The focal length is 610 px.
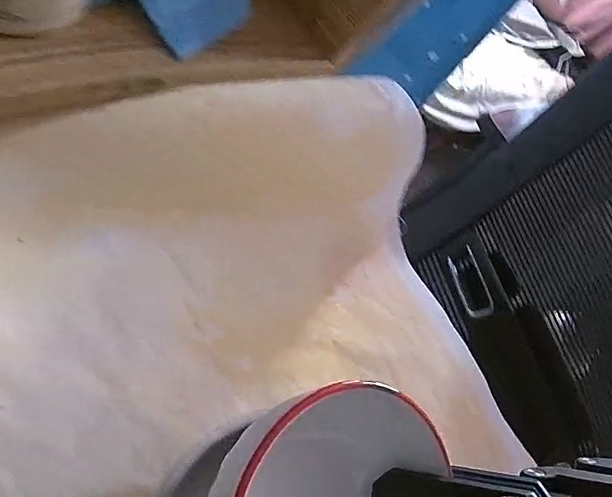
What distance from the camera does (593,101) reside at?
19.83 inches

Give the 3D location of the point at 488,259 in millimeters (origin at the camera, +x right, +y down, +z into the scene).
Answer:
(195, 6, 648)

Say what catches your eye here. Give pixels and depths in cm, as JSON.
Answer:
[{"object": "cream-covered desk", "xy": [64, 348], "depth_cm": 23.5}, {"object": "held bowl", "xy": [336, 480], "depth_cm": 17.8}, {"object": "cream-covered bench", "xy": [89, 283], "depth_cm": 25.7}]

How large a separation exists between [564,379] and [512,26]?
1.55m

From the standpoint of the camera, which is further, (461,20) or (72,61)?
(461,20)

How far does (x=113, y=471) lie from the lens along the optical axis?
219 millimetres

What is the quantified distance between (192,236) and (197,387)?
7.6cm

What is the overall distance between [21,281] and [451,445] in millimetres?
236

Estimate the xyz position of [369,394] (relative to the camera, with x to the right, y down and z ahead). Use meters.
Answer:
(0.019, 0.043, 0.181)

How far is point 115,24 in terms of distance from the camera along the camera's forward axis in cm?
25.4

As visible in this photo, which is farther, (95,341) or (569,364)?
(569,364)

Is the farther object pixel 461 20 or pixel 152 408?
pixel 461 20

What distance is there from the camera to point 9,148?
234mm

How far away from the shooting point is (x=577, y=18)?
206.2 centimetres

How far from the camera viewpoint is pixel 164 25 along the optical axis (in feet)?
0.86

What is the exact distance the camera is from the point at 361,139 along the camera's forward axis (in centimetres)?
32.1

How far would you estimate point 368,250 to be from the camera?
367mm

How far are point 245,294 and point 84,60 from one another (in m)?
0.14
